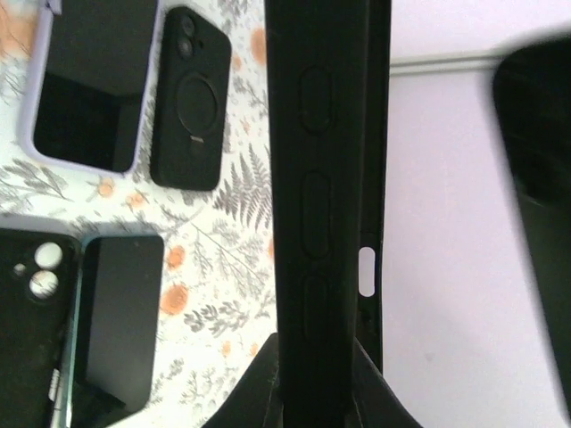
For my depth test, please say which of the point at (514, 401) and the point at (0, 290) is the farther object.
The point at (514, 401).
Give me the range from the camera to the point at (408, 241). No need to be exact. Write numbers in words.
Seven hundred sixty-four millimetres.
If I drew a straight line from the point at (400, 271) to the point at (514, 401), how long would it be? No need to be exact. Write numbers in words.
Two hundred ninety-nine millimetres.
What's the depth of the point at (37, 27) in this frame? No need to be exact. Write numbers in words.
Two hundred thirty-seven millimetres.
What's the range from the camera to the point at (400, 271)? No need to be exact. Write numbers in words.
Seven hundred sixty-nine millimetres.
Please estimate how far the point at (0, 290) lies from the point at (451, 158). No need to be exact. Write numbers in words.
Seven hundred fifteen millimetres.
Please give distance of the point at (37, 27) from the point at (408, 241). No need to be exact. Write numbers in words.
Six hundred eighty millimetres.
